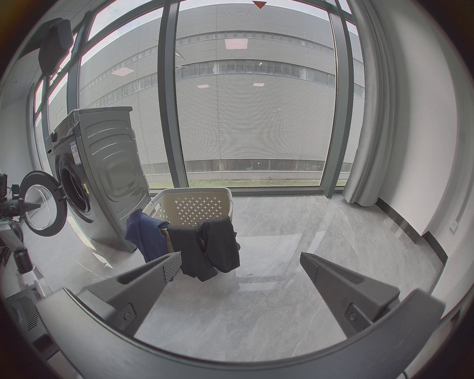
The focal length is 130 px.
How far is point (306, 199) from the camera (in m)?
1.162
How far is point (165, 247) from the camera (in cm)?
43.0
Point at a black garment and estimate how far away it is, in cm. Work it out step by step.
Location: (207, 247)
Edges: (205, 249), (236, 241)
Size in the image = √((236 - 205)² + (249 - 241)²) = 32 px
Physical size ≈ 11.4 cm
Depth = focal length · physical size / size in the image = 130 · 11.4 / 32 = 46.3 cm
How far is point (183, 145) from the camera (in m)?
1.094
